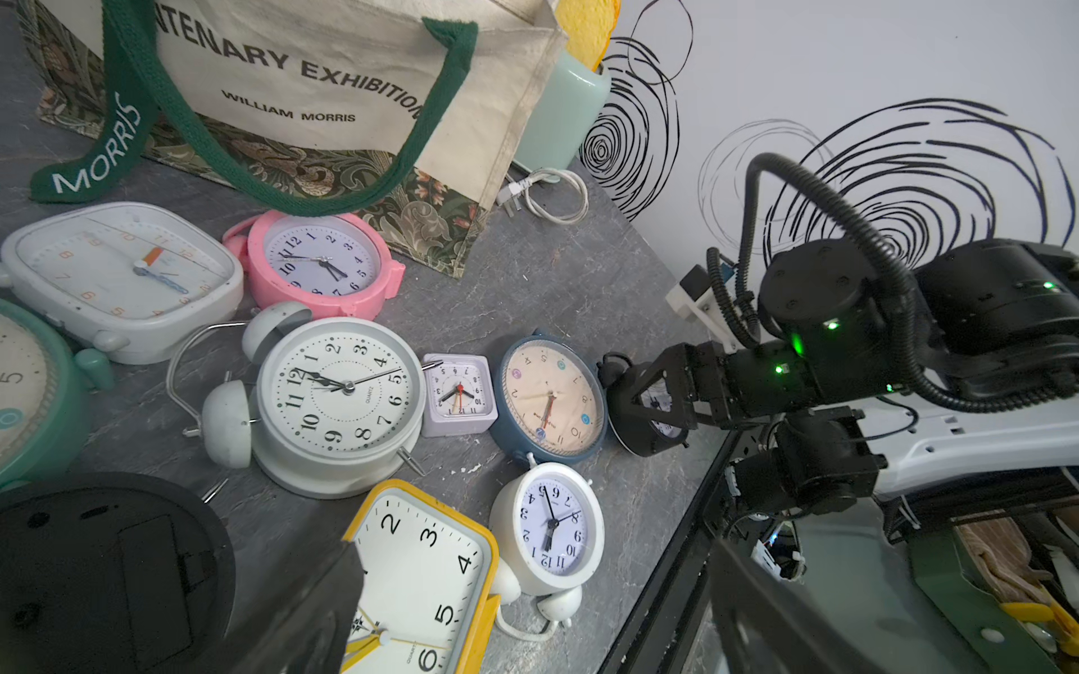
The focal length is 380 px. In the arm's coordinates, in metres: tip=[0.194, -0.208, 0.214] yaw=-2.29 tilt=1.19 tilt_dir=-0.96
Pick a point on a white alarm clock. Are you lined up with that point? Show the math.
White alarm clock: at (458, 413)
Going straight down, the gripper lands at: (381, 608)
Offset right in the picture ≈ 0.034 m
Offset up in the picture ≈ 0.128 m
Picture right, in the arm's axes = (cos(yaw), sin(yaw)) = (cos(-2.29), sin(-2.29)) = (-0.659, -0.752)
Picture up, in the arm's axes = (-sin(yaw), cos(yaw)) = (0.752, -0.659)
Move = offset right * picture right + offset up * picture up = 0.034 * (-0.659, -0.752) + 0.128 * (0.752, -0.659) = (0.074, -0.110) m
Goal = tip + move = (0.194, -0.208) + (0.074, -0.110) = (0.268, -0.318) m
Distance to move = sqrt(0.074^2 + (-0.110)^2) = 0.133 m
Lined up (within 0.02 m)? 0.133 >= 0.02, so no
